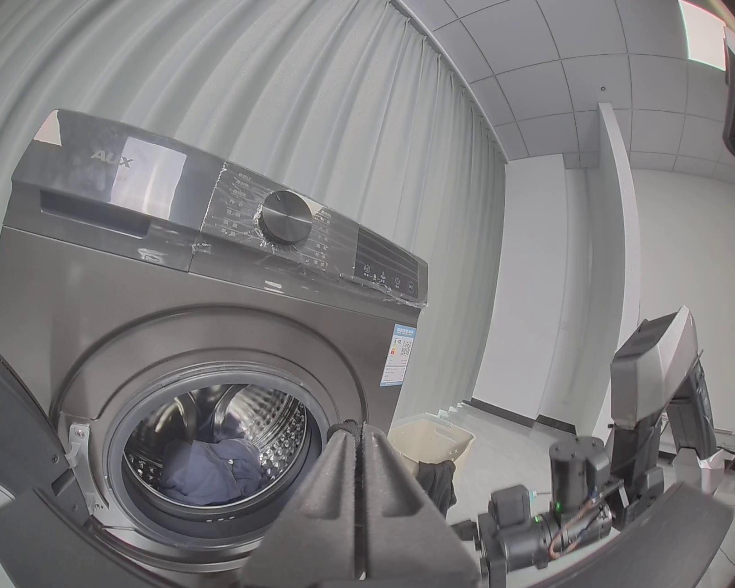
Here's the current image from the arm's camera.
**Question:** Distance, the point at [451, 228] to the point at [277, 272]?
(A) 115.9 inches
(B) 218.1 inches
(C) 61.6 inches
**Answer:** (C) 61.6 inches

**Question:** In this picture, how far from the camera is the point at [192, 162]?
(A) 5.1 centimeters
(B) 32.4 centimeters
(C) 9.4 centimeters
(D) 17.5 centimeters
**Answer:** (D) 17.5 centimeters

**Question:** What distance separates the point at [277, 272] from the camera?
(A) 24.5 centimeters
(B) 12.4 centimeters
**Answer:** (A) 24.5 centimeters

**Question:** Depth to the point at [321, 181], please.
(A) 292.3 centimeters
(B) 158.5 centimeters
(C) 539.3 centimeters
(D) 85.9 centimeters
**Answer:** (D) 85.9 centimeters

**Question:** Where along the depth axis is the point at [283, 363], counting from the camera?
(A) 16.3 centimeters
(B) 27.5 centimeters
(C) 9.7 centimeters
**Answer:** (B) 27.5 centimeters

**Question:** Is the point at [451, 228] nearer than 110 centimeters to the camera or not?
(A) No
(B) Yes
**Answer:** (A) No

